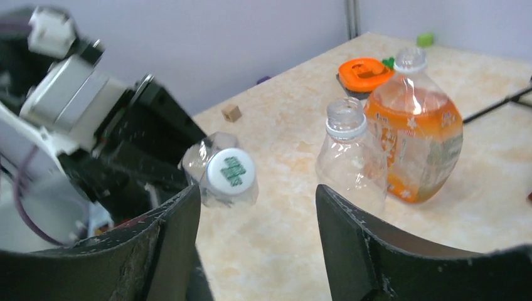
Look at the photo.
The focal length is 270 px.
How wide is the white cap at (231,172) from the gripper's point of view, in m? 0.029
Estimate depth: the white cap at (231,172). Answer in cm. 16.5
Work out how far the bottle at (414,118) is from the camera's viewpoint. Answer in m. 0.278
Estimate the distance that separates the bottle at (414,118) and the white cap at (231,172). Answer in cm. 21.3
